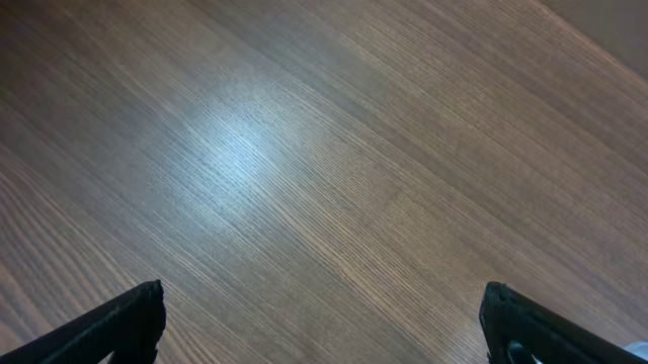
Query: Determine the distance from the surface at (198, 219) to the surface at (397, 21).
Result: 29 cm
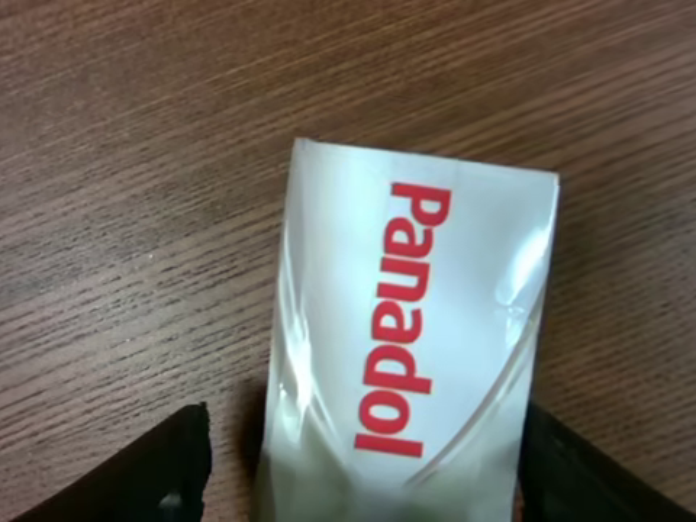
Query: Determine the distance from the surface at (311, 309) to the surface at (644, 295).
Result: 8 cm
